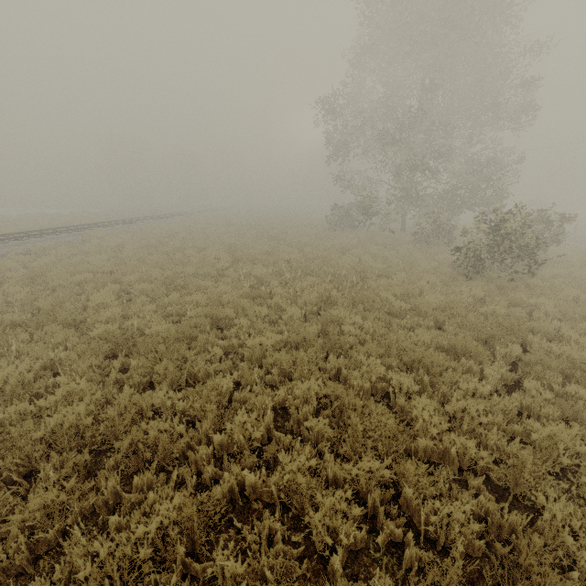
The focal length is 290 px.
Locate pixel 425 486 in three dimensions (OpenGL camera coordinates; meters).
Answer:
(1.55, -2.27, -3.44)

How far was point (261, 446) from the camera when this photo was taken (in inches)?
161

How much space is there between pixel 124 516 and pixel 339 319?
581 cm

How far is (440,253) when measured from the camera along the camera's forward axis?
17.3 m

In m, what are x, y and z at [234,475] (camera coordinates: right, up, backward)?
(-0.72, -2.27, -3.63)

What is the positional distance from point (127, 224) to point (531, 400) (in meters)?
28.6

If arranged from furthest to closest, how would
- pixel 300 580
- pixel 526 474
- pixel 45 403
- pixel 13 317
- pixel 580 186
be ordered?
pixel 580 186 > pixel 13 317 > pixel 45 403 > pixel 526 474 > pixel 300 580

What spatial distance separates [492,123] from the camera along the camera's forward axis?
21719 mm

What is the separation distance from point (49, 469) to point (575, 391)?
336 inches

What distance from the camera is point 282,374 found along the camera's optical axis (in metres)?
5.93

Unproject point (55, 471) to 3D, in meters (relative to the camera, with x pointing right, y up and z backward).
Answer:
(-3.03, -2.27, -3.73)

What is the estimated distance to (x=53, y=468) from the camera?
3854 millimetres

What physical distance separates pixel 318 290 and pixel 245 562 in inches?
308

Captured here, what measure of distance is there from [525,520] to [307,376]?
3443 millimetres

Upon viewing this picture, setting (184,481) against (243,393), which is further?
(243,393)

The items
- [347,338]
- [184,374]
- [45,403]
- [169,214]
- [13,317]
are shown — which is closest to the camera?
[45,403]

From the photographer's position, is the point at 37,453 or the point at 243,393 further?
the point at 243,393

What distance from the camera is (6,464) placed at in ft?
11.4

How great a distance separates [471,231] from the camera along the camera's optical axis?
41.4ft

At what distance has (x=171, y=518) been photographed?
9.58 ft

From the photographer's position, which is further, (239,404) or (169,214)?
(169,214)

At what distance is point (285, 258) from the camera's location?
1490 cm
